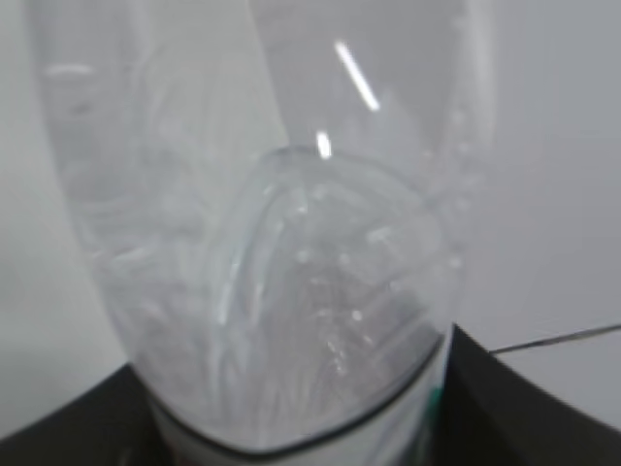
estimated depth of the surface at column 44, row 128: 24.8 cm
the surface at column 533, row 329 vs the surface at column 93, row 355 farther: The surface at column 533, row 329
the surface at column 528, row 127 depth (from camera): 34.7 cm
range to the surface at column 553, row 82: 34.5 cm
dist the surface at column 533, row 329 to the surface at column 93, row 355: 28.1 cm
the surface at column 114, row 408 depth value: 7.8 cm
the surface at column 49, row 150 camera range: 24.7 cm
distance from the surface at column 49, row 150 to the surface at column 114, row 408: 20.8 cm
